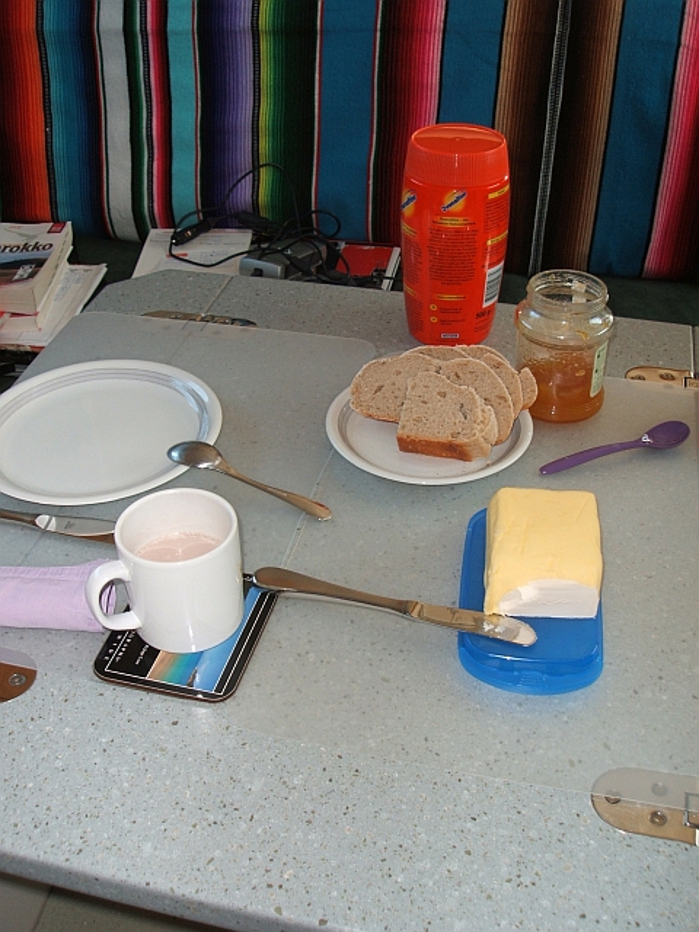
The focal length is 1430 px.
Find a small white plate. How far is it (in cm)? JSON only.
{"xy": [412, 466], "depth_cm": 111.1}
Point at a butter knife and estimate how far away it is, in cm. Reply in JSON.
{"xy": [401, 607], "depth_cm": 95.7}
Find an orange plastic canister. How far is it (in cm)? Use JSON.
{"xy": [453, 232], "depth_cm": 122.6}
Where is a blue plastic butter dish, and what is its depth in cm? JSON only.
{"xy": [516, 661], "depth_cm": 92.5}
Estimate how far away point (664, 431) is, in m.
1.14
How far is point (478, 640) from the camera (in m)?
0.94
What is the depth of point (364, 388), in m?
1.15
